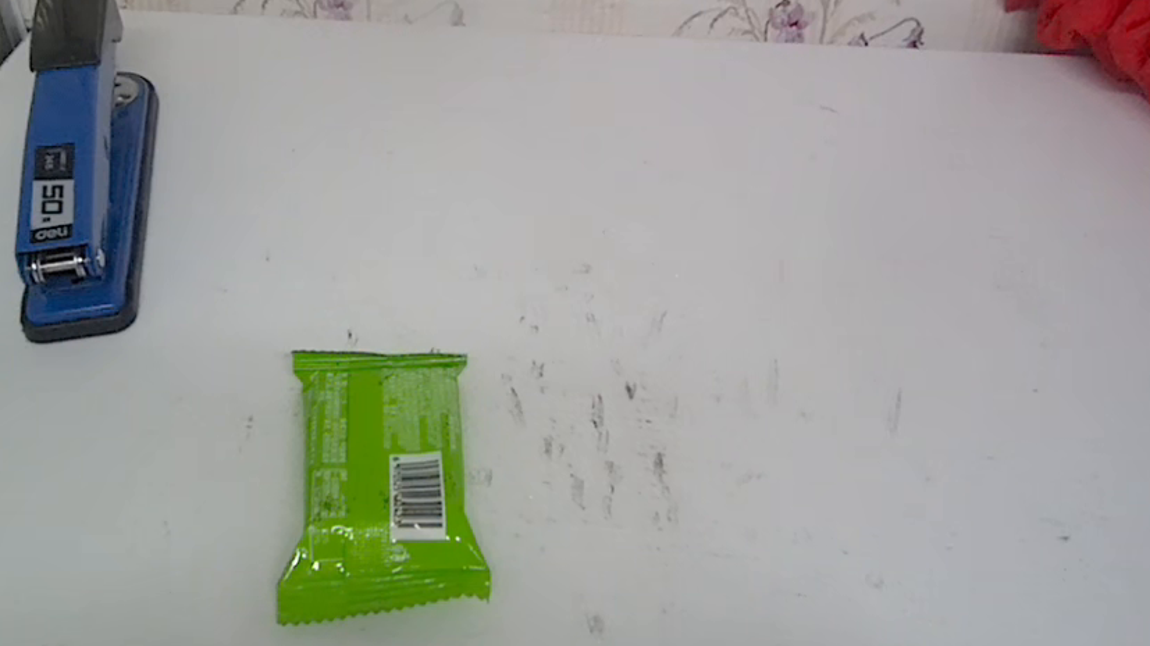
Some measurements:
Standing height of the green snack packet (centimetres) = 1.6
